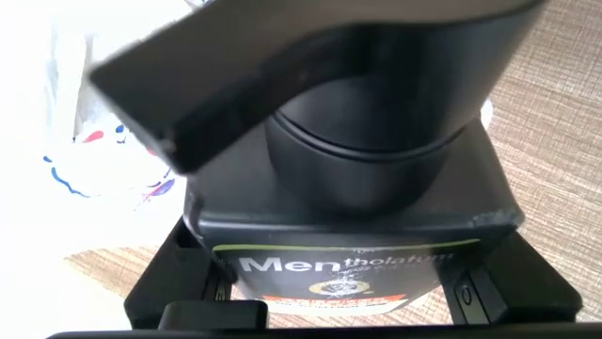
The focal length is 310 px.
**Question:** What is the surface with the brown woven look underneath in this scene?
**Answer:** The white item with red and blue markings and the gripper's held object are both above the brown woven-look surface.

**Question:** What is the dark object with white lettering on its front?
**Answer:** It is a dark Mentholatum Men container with a pump-style top.

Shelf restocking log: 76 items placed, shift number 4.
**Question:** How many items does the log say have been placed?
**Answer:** 76 items

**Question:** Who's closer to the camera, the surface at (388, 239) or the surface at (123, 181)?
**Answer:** surface at (388, 239)

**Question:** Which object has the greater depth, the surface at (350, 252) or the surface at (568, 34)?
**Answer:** surface at (568, 34)

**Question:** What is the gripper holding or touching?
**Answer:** A dark pump bottle

